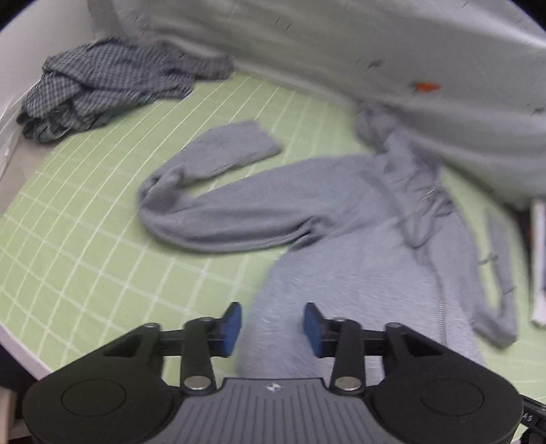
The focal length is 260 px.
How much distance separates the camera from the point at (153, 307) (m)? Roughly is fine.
0.25
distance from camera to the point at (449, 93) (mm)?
367
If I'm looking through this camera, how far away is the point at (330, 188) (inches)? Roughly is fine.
14
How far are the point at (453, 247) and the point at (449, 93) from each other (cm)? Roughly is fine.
33
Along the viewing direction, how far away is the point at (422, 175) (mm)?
402
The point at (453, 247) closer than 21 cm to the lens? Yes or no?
No
